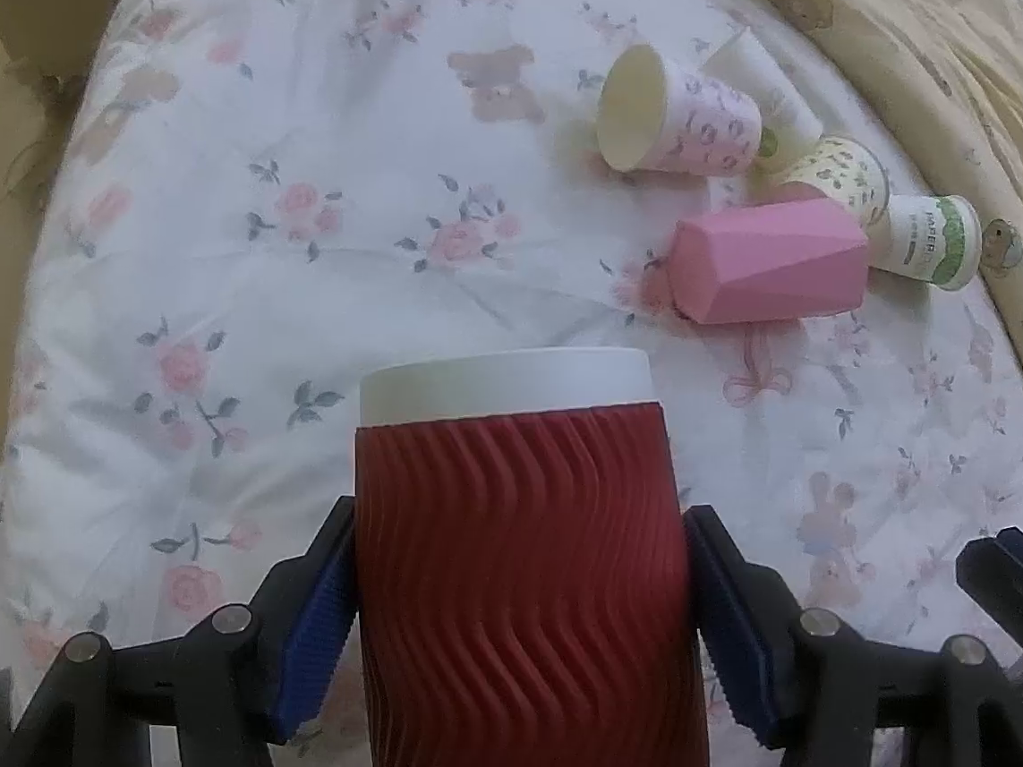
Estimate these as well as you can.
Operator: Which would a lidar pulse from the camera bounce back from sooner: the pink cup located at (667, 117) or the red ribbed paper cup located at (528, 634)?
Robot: The red ribbed paper cup.
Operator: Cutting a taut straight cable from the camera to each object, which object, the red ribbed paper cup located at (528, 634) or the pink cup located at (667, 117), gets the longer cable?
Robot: The pink cup.
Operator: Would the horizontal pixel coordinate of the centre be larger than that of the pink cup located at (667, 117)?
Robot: No.
